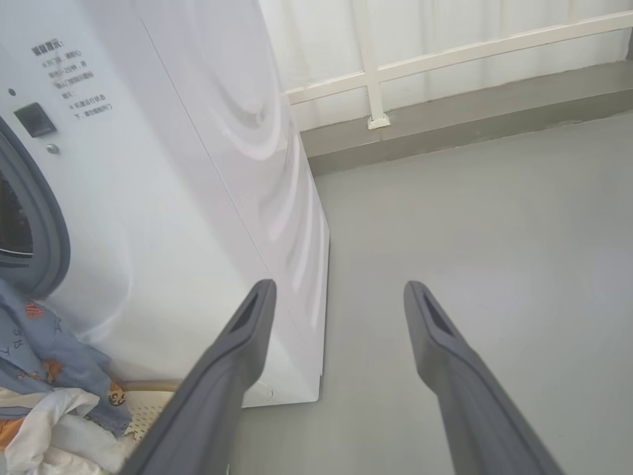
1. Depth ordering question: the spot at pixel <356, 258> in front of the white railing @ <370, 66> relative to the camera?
yes
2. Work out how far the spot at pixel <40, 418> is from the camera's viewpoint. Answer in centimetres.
The spot at pixel <40, 418> sits 33.7 cm from the camera.
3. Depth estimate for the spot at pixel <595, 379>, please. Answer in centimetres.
The spot at pixel <595, 379> is at a depth of 37.6 cm.
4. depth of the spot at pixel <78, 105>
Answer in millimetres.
Seen from the camera, the spot at pixel <78, 105> lies at a depth of 215 mm.
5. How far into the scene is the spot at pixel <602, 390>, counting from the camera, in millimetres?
The range from the camera to the spot at pixel <602, 390> is 362 mm.
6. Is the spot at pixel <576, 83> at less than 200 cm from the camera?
yes
